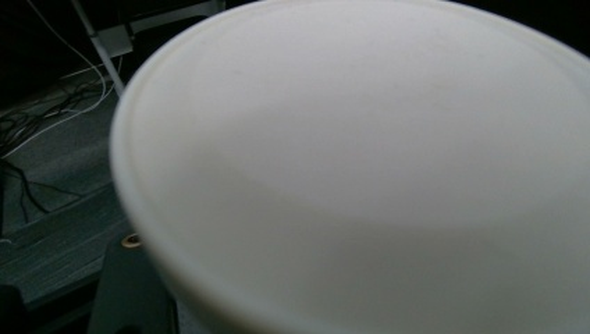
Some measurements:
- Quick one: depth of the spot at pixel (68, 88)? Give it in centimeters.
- The depth is 227.7 cm.
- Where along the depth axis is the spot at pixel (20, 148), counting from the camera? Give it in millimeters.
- It's roughly 1878 mm from the lens.
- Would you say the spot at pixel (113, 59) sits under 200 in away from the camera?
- Yes.
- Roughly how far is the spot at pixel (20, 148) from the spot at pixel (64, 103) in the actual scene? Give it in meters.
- Roughly 0.478 m.
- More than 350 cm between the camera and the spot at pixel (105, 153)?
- No.
